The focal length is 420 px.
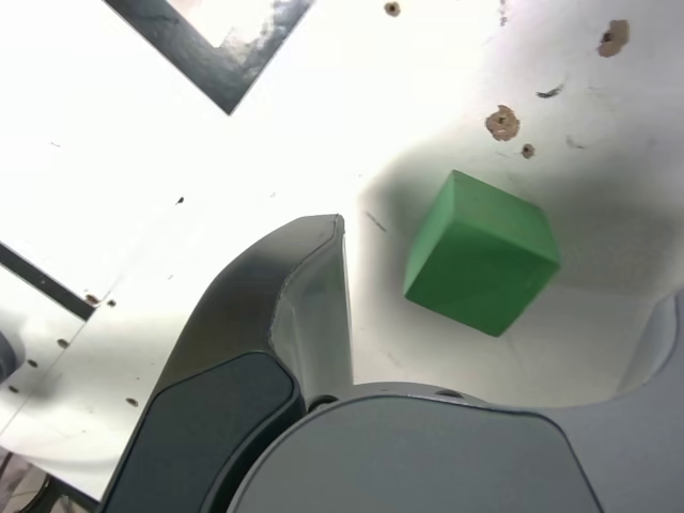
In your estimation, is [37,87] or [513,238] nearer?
[513,238]

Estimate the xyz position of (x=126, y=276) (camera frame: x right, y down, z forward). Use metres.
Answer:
(-0.124, 0.011, 0.242)

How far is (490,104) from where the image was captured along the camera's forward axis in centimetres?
15.0

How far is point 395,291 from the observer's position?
20.6 centimetres

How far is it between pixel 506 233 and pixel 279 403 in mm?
98

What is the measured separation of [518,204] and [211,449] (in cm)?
14.1

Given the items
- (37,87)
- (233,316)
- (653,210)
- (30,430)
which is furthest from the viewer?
(30,430)

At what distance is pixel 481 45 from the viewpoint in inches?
5.52

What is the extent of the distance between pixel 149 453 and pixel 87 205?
0.197 meters

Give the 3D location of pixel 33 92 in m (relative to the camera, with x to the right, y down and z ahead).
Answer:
(-0.138, -0.075, 0.187)

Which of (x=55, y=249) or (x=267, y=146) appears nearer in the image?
(x=267, y=146)

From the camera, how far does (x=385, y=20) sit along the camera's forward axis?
14.2 cm

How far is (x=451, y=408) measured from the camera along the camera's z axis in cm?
5.8

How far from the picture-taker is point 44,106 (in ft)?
0.623

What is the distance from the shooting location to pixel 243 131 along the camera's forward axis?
17.6cm

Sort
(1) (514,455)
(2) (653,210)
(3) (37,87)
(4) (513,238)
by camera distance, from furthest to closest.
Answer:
(3) (37,87), (2) (653,210), (4) (513,238), (1) (514,455)

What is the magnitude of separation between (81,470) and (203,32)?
0.450 m

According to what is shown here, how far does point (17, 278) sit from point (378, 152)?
0.816 ft

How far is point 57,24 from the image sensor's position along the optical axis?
0.548 feet

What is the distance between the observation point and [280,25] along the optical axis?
0.150 metres

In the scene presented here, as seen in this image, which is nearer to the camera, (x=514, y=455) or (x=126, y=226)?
(x=514, y=455)

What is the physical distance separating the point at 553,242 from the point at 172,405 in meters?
0.130

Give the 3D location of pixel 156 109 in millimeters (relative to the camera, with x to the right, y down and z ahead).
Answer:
(-79, -64, 179)
